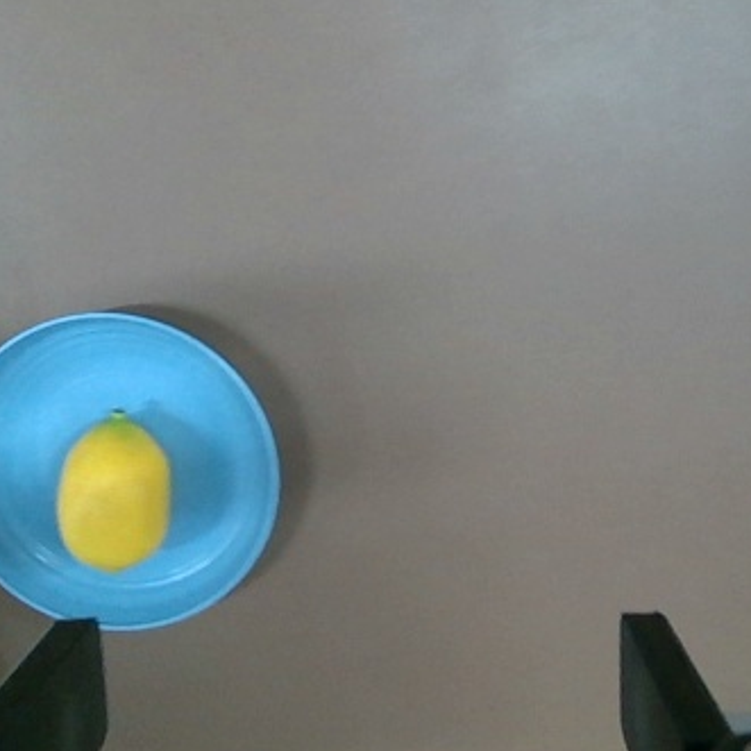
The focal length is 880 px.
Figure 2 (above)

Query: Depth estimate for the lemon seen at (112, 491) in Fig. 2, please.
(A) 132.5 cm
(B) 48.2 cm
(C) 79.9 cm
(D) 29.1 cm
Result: B
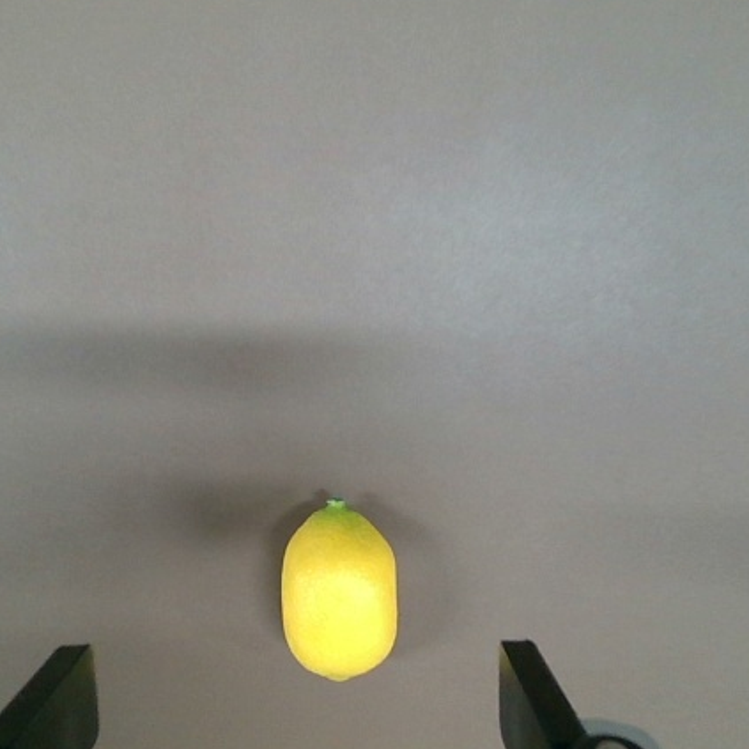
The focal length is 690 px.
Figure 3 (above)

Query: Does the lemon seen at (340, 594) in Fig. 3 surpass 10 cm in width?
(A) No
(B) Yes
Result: A
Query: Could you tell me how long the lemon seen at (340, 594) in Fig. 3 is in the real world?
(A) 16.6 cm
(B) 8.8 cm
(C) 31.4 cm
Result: B
